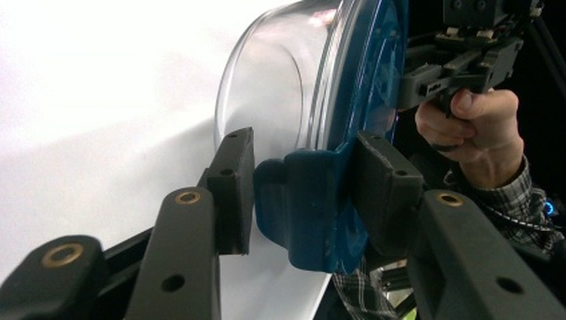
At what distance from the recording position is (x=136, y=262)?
69 millimetres

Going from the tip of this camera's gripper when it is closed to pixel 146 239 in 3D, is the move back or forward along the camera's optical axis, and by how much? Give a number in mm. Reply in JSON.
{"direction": "back", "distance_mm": 35}

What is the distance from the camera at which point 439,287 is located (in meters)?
0.065

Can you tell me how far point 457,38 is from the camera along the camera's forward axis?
0.237 meters

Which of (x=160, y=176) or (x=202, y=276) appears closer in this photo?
(x=202, y=276)

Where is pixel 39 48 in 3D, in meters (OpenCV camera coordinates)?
(-0.111, -0.051, 0.131)

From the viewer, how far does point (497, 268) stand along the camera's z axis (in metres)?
0.051

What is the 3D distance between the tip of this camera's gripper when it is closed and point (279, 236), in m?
0.039

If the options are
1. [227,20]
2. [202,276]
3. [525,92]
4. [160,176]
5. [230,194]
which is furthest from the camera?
[525,92]

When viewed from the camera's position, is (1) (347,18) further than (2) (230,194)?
Yes

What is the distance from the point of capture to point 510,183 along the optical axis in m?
0.296

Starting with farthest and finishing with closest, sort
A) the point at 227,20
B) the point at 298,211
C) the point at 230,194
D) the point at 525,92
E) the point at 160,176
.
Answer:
1. the point at 525,92
2. the point at 227,20
3. the point at 160,176
4. the point at 298,211
5. the point at 230,194

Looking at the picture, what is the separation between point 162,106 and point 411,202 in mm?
144

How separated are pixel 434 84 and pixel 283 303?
172mm

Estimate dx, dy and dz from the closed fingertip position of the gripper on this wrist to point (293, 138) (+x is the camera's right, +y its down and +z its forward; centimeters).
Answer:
(-0.1, -0.4, 0.5)

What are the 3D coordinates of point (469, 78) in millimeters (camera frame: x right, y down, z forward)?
(130, -58, 201)

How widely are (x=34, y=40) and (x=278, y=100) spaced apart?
11.5cm

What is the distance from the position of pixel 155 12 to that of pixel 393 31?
0.514ft

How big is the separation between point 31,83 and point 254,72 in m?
0.095

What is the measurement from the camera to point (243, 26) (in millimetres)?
280

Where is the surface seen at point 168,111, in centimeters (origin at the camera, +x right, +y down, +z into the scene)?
(-6.7, -2.9, 16.9)

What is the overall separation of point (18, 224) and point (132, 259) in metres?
0.064

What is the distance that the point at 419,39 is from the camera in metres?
0.256

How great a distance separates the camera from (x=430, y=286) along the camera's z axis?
0.067 m

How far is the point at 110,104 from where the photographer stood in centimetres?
14.4

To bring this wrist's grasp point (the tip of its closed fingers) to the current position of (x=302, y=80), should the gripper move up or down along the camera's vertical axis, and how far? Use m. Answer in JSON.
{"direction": "up", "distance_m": 0.027}
